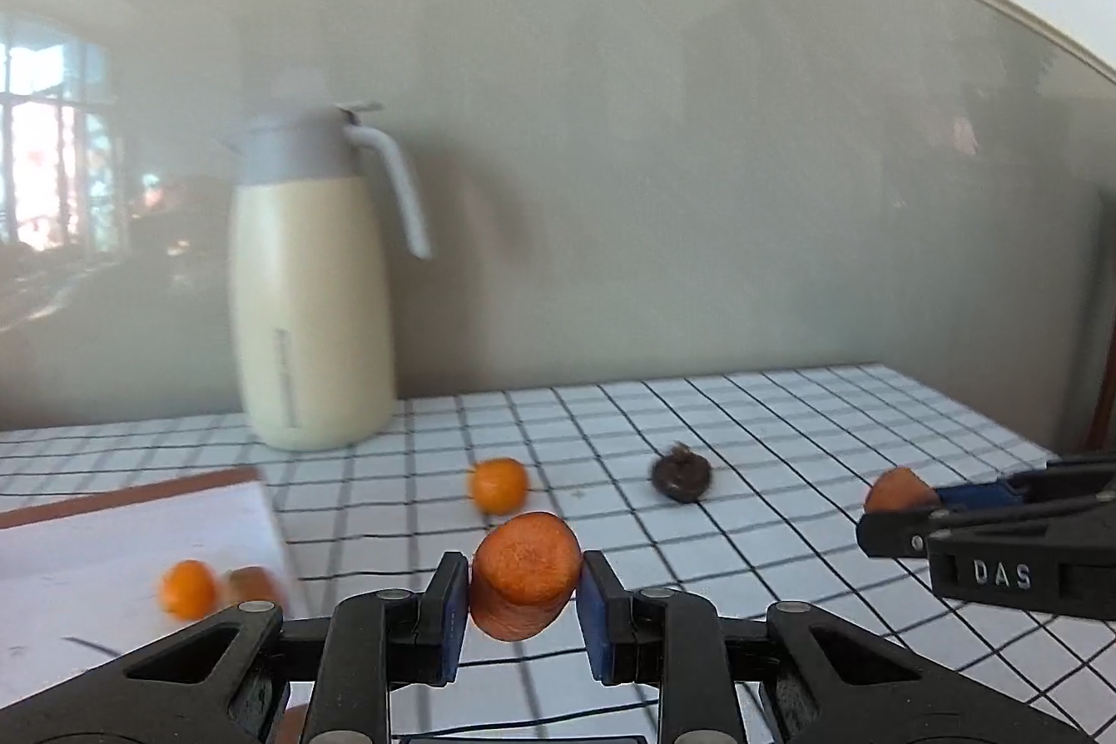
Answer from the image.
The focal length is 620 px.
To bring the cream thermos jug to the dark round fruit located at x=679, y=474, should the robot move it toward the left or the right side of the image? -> right
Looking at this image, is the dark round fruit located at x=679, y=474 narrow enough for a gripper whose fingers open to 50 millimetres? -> yes
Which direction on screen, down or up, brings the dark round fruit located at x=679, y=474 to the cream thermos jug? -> up
